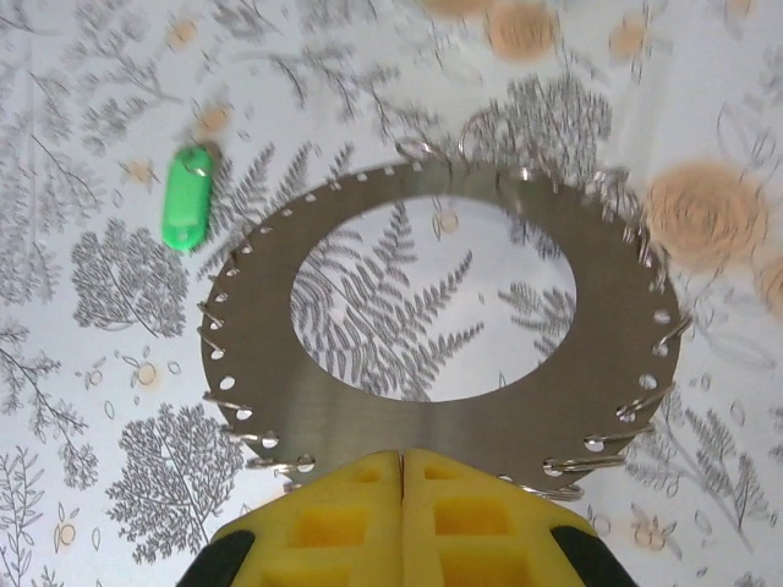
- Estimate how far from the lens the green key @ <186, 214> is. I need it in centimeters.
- Depth: 21.1 cm.
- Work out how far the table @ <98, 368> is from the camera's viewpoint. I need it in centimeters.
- That's 21.0 cm.
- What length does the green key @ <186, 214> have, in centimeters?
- Probably 5.0 cm.
